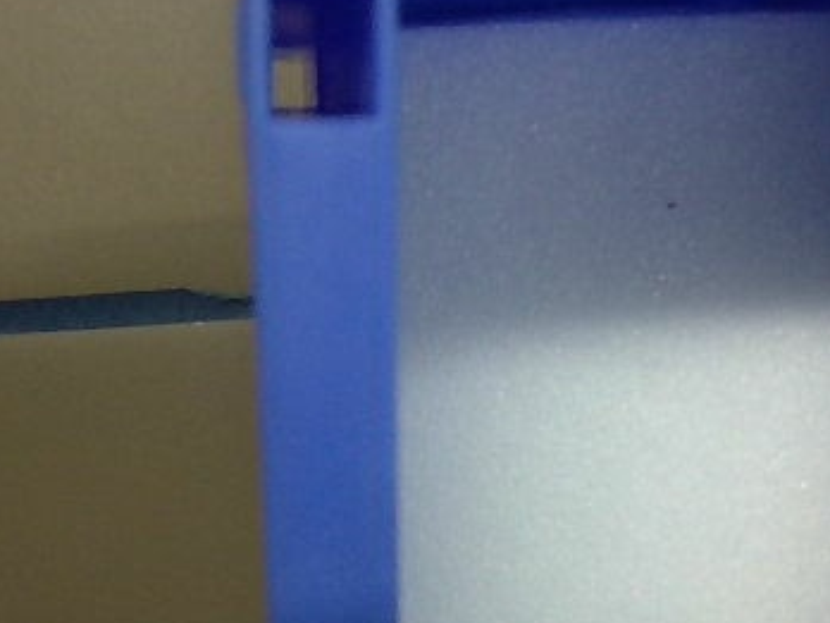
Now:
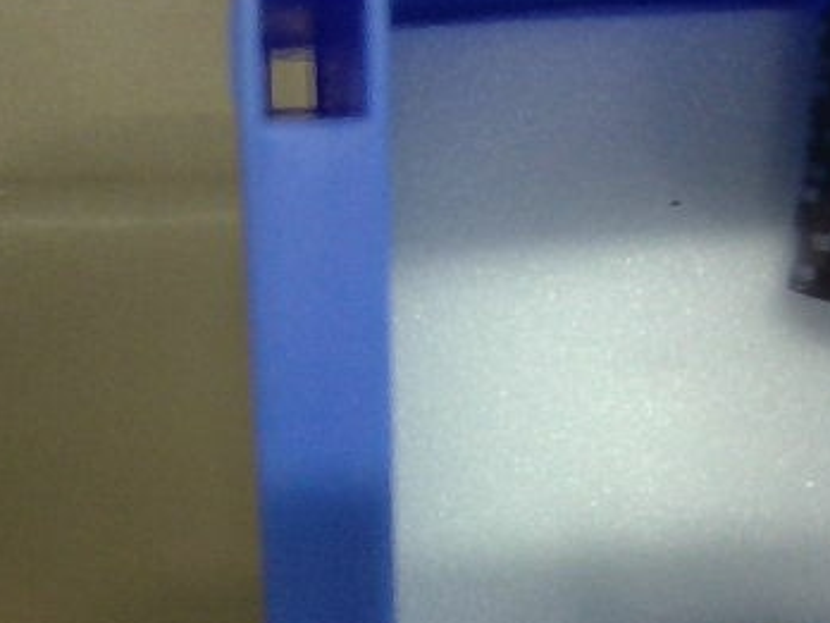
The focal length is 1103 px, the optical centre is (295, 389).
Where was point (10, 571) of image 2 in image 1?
out of view
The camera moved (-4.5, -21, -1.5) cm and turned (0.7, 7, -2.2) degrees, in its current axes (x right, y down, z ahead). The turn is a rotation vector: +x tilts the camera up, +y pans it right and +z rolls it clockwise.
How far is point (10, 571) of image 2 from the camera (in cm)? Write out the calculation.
Match in image 1: out of view, so can't triangulate
Estimated depth ≈ 28.1 cm
